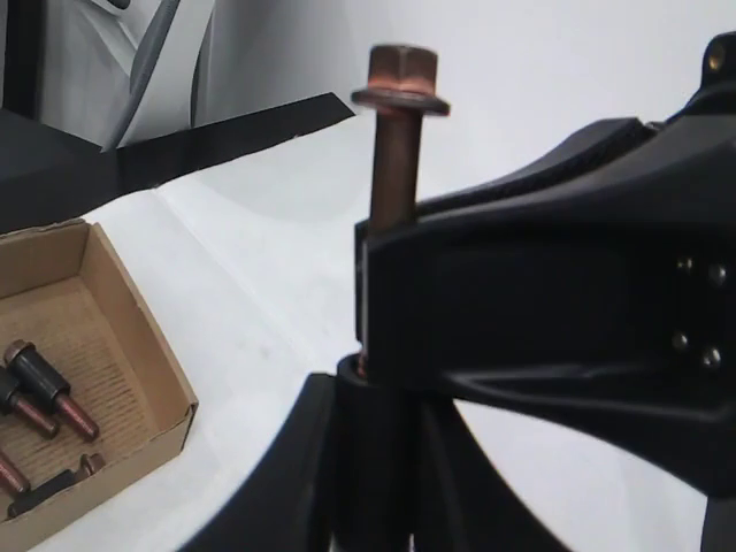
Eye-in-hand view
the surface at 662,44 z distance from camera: 40.8 centimetres.
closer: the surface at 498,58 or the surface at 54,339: The surface at 54,339.
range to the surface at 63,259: 38.8 centimetres.
